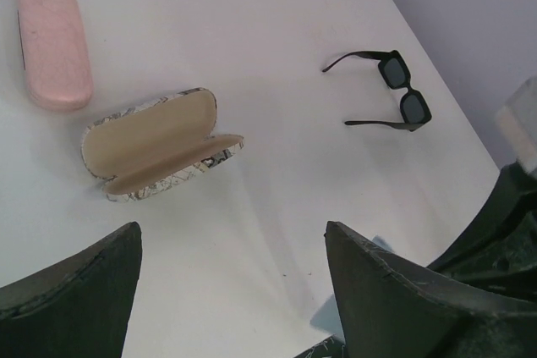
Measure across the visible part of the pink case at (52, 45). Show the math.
Physical size: about 6.2 cm
Edges: (23, 49), (86, 41)
Apparent size = sqrt((86 - 23)^2 + (49 - 41)^2) = 64 px
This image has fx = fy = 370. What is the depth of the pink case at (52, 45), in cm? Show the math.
Distance from the camera = focal length * physical size / apparent size = 370 * 6.2 / 64 = 35.8 cm
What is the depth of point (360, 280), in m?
0.107
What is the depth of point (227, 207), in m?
0.409
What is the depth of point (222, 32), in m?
0.525
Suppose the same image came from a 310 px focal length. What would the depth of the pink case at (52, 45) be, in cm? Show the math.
Distance from the camera = focal length * physical size / apparent size = 310 * 6.2 / 64 = 30.0 cm
